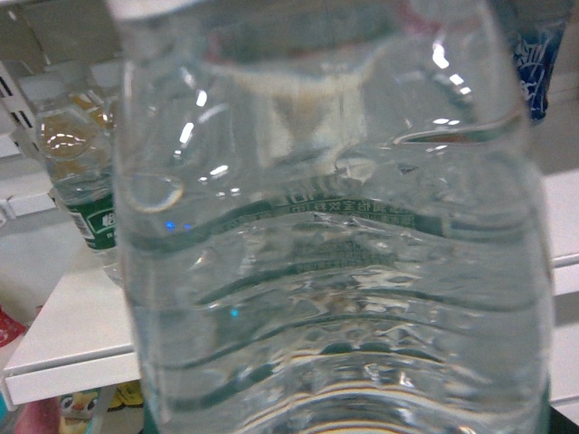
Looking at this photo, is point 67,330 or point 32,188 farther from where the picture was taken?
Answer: point 32,188
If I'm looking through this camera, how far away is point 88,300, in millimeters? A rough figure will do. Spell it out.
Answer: four hundred one millimetres
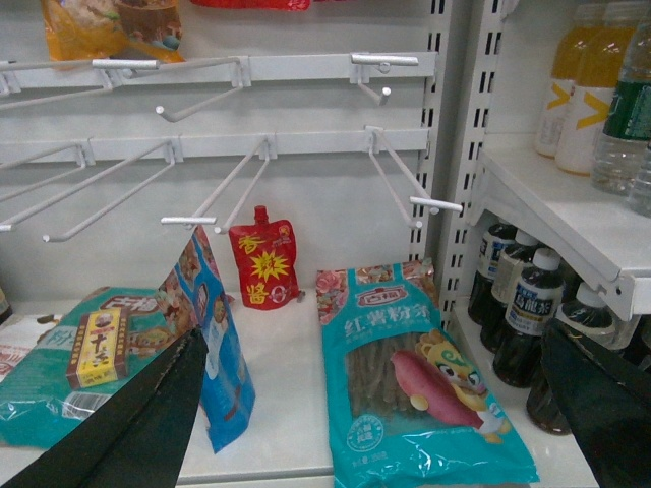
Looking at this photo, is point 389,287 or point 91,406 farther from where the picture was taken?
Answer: point 389,287
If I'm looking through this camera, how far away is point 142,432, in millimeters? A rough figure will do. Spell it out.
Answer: seventy millimetres
